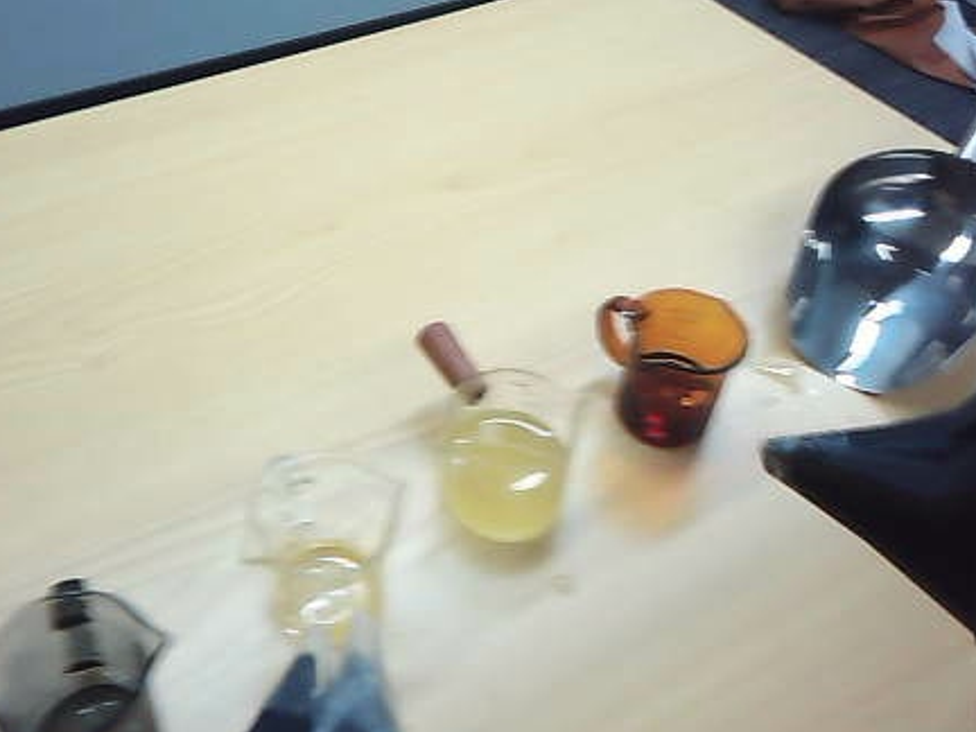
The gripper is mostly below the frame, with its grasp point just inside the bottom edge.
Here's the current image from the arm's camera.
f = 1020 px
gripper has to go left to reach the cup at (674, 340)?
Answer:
no
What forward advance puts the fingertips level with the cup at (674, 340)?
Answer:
roughly 370 millimeters
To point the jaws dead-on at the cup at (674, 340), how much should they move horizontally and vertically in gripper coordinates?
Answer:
right: 129 millimeters and down: 191 millimeters
